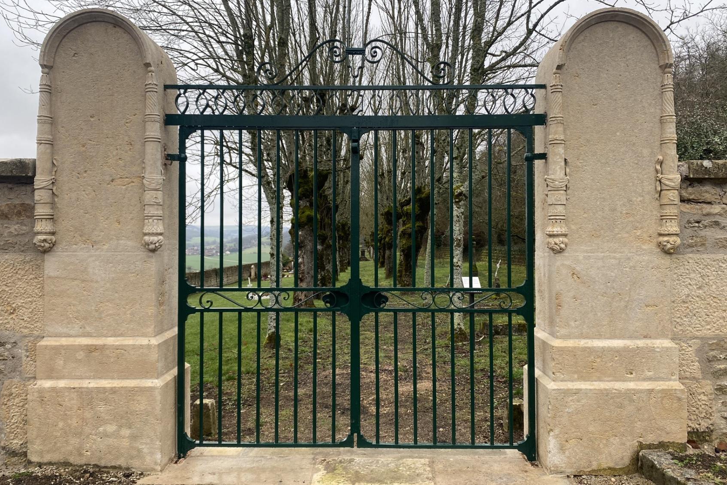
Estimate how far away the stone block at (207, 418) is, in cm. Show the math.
Endpoints: (198, 399), (198, 439)
Real span ~ 38.4 cm
Apparent span = 439 - 399 = 40 px
Focal length ~ 470 px
Depth = focal length * real span / apparent span = 470 * 38.4 / 40 = 451.2 cm
